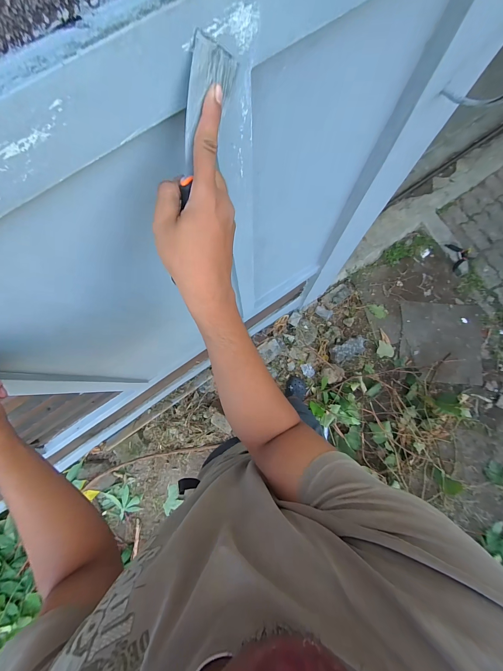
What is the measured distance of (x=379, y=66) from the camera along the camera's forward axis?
378 mm

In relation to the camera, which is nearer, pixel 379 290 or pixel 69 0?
pixel 69 0

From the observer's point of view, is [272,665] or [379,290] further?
[379,290]

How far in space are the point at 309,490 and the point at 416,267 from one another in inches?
70.82

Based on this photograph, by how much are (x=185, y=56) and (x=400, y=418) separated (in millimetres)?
1702

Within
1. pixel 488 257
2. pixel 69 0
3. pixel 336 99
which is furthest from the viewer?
pixel 488 257

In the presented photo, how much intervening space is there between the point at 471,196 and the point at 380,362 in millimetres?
1213

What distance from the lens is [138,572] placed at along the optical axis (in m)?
0.27

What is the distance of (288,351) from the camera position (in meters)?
1.53

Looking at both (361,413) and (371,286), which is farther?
(371,286)

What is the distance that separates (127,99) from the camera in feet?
0.68

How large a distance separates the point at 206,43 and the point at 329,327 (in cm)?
144.4

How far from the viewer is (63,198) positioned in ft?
0.80

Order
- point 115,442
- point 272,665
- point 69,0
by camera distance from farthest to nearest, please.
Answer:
point 115,442 → point 69,0 → point 272,665

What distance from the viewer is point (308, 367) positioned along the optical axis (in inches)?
61.30

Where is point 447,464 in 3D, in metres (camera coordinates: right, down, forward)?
(1.129, 0.741, 1.529)

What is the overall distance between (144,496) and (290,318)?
125.9cm

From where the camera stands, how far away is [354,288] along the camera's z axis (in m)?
1.61

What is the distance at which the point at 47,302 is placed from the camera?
35.2cm

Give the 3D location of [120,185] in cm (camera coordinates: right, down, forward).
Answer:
(-13.6, -15.5, 27.4)

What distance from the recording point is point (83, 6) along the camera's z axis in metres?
0.17

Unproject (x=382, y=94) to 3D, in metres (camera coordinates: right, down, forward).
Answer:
(0.214, -0.393, 0.432)

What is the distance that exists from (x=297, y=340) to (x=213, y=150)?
4.350ft
